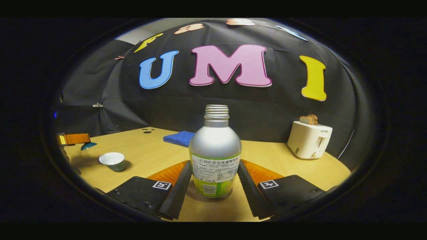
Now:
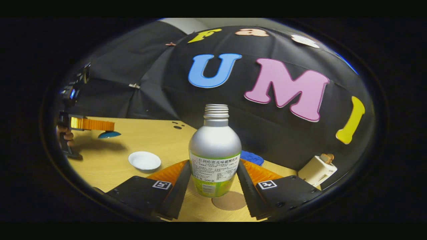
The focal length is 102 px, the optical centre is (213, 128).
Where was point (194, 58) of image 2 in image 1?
[140, 64]
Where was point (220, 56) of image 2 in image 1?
[161, 56]
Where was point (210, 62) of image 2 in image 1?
[154, 64]
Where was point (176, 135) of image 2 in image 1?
[147, 141]
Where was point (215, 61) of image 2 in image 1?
[158, 62]
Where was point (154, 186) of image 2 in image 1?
on the gripper
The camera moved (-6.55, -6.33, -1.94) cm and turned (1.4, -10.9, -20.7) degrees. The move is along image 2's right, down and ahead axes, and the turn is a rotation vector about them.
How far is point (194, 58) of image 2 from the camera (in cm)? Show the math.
Match in image 1: (140, 64)
Lens distortion: too large to triangulate
Depth ≈ 36.9 cm
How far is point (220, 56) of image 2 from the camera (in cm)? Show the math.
Match in image 1: (161, 56)
Lens distortion: too large to triangulate
Depth ≈ 36.4 cm
